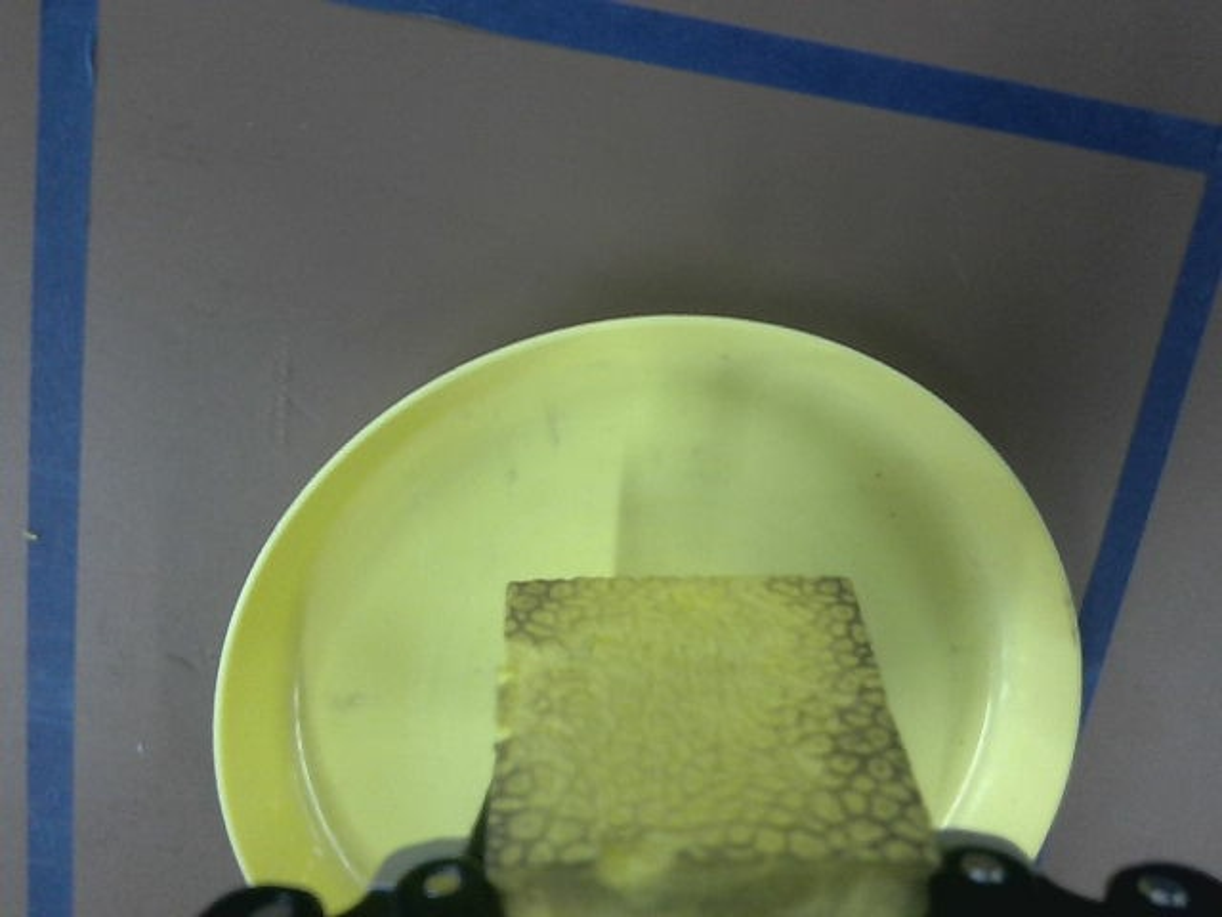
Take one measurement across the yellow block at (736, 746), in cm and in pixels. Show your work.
Real size ≈ 5.8 cm
Edge pixels: (495, 746), (904, 746)
Apparent size = 904 − 495 = 409 px
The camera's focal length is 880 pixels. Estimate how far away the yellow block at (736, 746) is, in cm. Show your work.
Depth = focal length × real size ÷ apparent size = 880 × 5.8 ÷ 409 = 12.5 cm
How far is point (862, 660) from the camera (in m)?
0.140
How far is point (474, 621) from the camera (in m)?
0.196
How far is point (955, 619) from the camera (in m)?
0.204
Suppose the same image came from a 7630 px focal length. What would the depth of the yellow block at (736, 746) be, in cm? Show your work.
Depth = focal length × real size ÷ apparent size = 7630 × 5.8 ÷ 409 = 108.2 cm
